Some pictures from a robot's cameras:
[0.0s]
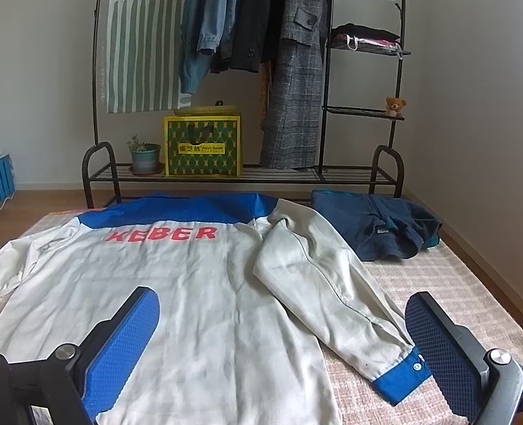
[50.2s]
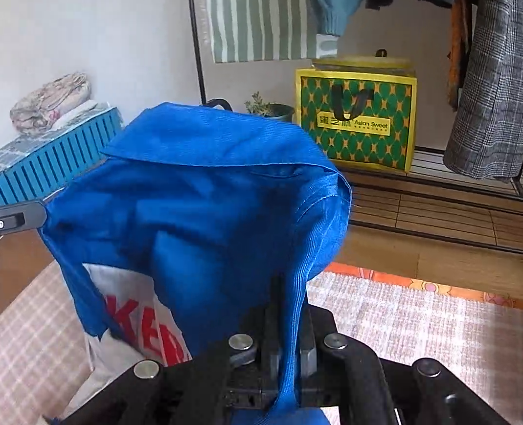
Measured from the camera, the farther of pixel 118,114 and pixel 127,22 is pixel 118,114.
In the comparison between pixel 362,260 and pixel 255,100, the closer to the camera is pixel 362,260.
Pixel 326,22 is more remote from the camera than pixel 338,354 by 0.469 m.
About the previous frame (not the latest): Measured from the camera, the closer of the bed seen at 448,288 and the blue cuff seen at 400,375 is the blue cuff.
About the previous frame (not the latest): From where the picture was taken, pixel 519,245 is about 0.814 m away.
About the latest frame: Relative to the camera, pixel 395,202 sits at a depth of 1.047 m.
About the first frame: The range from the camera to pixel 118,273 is 0.549 m.
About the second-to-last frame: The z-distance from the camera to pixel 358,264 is 0.573 m.
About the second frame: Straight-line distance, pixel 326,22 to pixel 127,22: 1.468 m.
